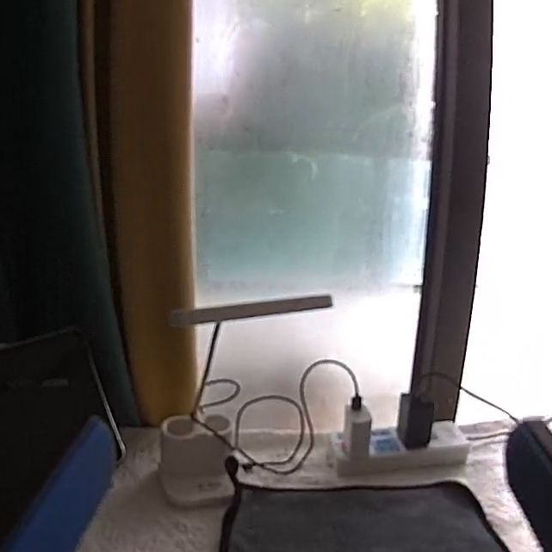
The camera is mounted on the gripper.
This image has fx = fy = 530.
need width of the white holder at column 191, row 470
A. 81 millimeters
B. 117 millimeters
C. 38 millimeters
D. 56 millimeters
A
Roughly how far is the power strip at column 449, row 447 from the dark grey towel at column 297, row 548 in the actual scene?
A. 141 millimeters
B. 274 millimeters
C. 534 millimeters
B
From the camera's point of view, is the dark grey towel or the power strip at column 449, row 447 farther away?
A. the dark grey towel
B. the power strip
B
